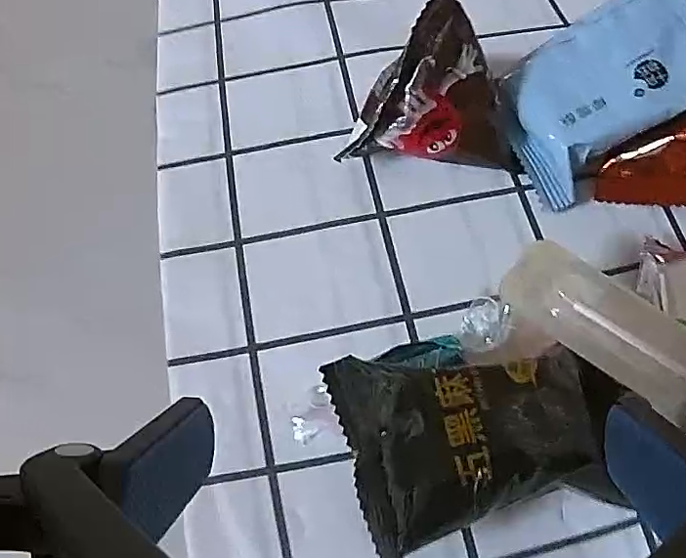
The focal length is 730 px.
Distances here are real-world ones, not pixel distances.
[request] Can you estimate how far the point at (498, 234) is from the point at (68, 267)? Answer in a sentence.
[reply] Measured in 3D, the distance from the point at (68, 267) to the point at (498, 234) is 15 cm.
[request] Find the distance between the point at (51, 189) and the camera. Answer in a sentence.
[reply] Measured from the camera, the point at (51, 189) is 26 cm away.
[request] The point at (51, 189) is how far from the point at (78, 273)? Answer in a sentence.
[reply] The straight-line distance between the point at (78, 273) and the point at (51, 189) is 4 cm.
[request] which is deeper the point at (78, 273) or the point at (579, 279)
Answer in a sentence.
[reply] In this photo, of the point at (78, 273) and the point at (579, 279), the more distant one is the point at (78, 273).
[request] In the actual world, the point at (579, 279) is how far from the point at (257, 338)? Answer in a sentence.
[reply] distance from the point at (579, 279) to the point at (257, 338) is roughly 10 cm
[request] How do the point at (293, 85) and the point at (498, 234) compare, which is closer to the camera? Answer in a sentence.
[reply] Between the point at (293, 85) and the point at (498, 234), the one that comes first in depth is the point at (498, 234).
